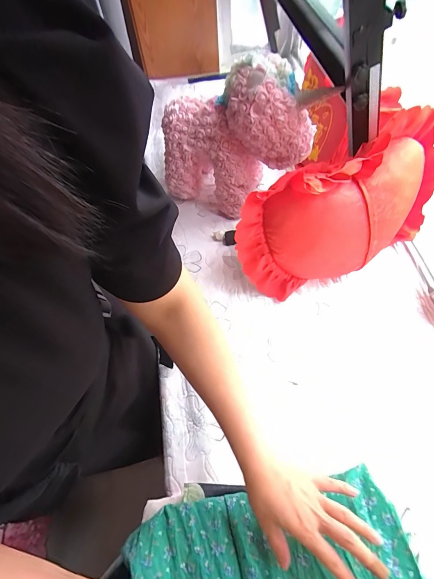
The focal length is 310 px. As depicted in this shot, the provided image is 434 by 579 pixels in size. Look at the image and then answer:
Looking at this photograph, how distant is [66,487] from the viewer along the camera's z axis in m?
0.42

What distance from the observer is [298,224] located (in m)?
0.57

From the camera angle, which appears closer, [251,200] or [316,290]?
[251,200]

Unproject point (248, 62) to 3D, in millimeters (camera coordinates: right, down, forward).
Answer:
(59, -427, 585)

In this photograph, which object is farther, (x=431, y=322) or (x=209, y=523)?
(x=431, y=322)

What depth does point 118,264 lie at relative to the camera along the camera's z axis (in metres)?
0.25

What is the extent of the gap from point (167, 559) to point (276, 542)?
0.15 m

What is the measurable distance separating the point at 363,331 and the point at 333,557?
1.445 ft

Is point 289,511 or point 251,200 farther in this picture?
point 251,200

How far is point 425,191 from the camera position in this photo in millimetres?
643

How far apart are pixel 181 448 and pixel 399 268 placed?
616mm

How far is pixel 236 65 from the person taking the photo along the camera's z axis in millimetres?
594

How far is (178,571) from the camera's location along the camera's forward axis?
1.284ft

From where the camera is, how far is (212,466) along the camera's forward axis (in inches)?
21.79

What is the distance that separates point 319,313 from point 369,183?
0.28 m

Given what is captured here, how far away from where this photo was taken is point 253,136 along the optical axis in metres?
0.63

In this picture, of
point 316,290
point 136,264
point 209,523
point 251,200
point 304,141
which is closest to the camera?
point 136,264

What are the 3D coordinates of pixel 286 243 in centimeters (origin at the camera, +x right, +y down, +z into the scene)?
(13.6, -8.9, 60.5)

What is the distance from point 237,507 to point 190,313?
292mm

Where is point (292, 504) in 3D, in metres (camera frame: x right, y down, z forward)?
(0.083, 0.237, 0.342)

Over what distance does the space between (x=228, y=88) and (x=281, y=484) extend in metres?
0.69

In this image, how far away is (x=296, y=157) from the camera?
0.67 m

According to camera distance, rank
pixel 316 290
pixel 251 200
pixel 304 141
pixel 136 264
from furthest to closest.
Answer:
pixel 316 290 → pixel 304 141 → pixel 251 200 → pixel 136 264
